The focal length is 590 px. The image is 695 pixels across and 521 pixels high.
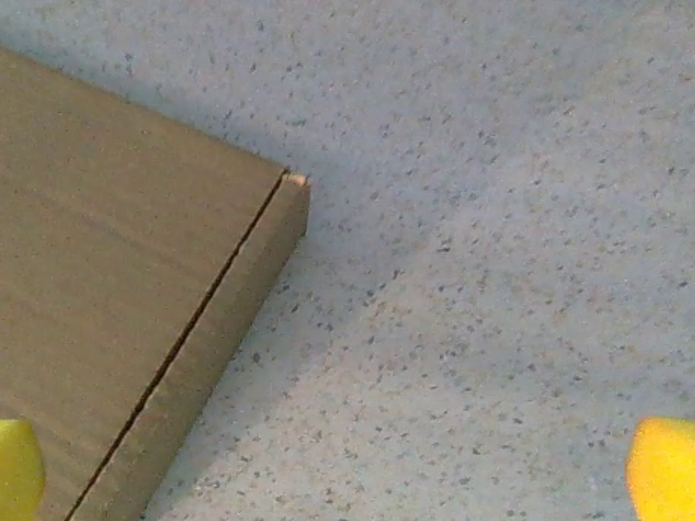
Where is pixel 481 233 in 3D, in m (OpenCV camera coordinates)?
(0.065, -0.013, 0.290)

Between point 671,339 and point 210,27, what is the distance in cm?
29.3

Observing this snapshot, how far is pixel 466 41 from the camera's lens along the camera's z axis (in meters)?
0.344

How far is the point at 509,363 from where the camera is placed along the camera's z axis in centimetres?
26.4

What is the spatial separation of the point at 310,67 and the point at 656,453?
285 mm

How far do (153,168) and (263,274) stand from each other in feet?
0.203

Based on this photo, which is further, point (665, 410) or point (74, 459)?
point (665, 410)

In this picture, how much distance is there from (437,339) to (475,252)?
0.157ft

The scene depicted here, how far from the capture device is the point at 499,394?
25.8cm

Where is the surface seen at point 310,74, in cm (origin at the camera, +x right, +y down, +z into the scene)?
(-2.1, -10.5, 32.8)

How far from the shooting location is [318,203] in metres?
0.293

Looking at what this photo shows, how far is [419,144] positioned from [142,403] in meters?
0.189

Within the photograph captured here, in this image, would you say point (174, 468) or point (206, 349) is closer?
point (206, 349)

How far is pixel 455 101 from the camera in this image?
0.324 meters

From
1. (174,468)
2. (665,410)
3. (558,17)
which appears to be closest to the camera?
(174,468)

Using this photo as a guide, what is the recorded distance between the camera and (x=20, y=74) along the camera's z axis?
0.826 feet

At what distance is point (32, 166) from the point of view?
0.763ft

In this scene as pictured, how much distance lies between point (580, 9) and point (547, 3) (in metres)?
0.020

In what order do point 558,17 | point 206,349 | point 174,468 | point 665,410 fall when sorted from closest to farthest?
point 206,349
point 174,468
point 665,410
point 558,17

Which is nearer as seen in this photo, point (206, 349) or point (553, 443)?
point (206, 349)

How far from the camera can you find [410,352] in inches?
10.38

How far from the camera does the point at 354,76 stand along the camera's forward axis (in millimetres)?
329

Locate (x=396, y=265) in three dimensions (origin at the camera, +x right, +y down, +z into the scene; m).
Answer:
(0.023, 0.002, 0.281)
